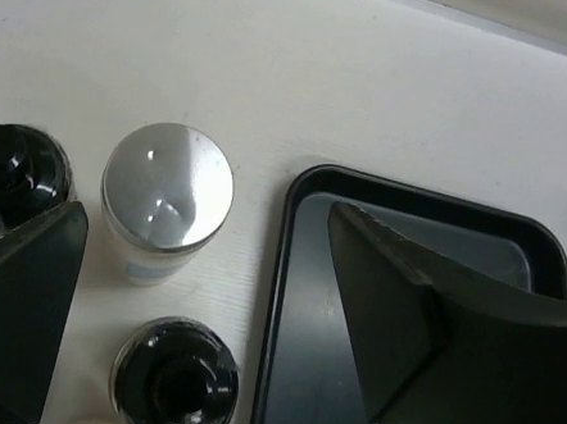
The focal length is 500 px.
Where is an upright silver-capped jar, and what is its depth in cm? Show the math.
Pixel: (167, 187)
Endpoints: (105, 219), (232, 174)
Apparent span = √((232 - 105)² + (219 - 174)²) = 135 px
Real span ≈ 5.9 cm
Distance from the camera = focal length · real span / apparent span = 500 · 5.9 / 135 = 21.9 cm
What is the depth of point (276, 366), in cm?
34.7
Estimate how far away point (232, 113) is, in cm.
40.5
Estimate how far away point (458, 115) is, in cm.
45.3
